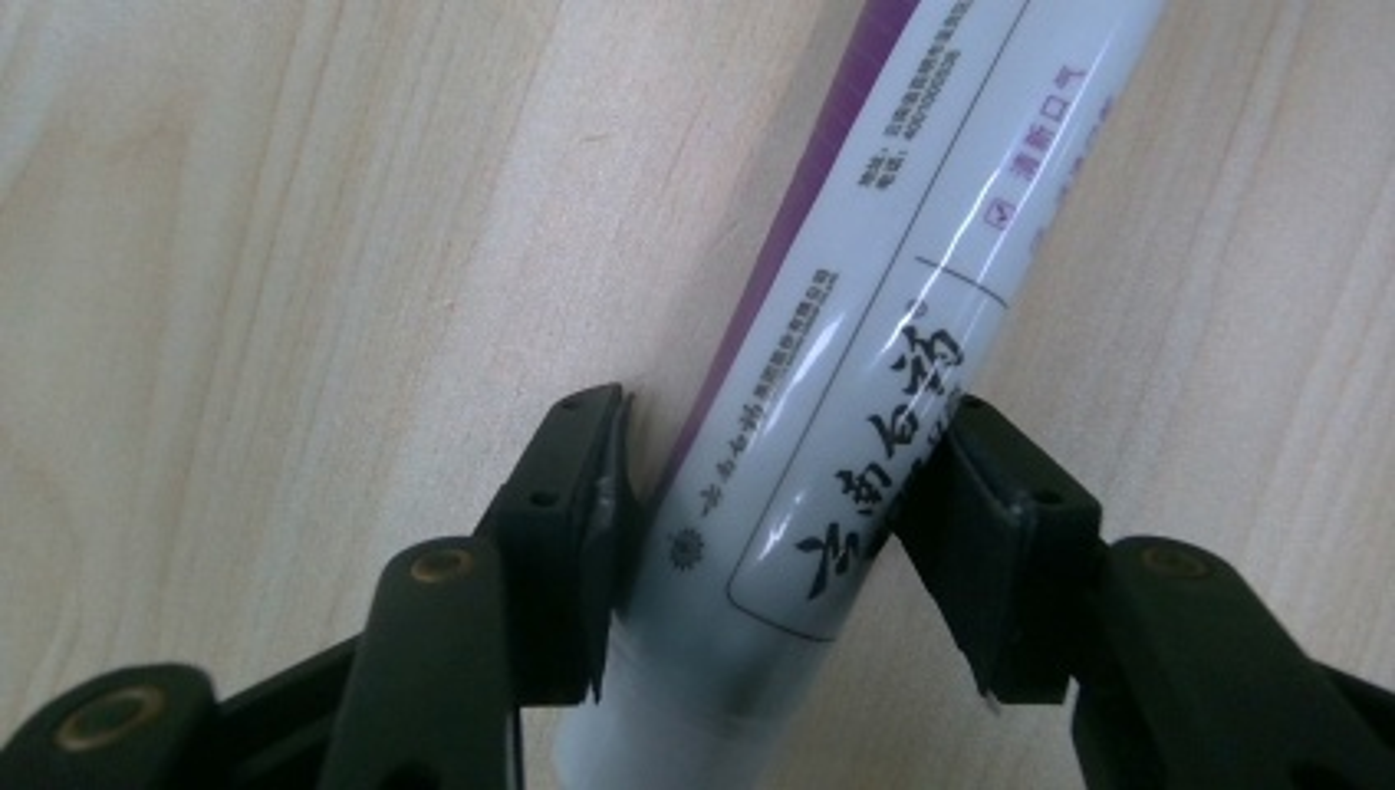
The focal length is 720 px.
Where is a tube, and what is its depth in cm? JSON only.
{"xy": [975, 87], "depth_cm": 8.7}
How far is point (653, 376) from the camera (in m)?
0.11
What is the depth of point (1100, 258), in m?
0.11
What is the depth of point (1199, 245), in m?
0.11
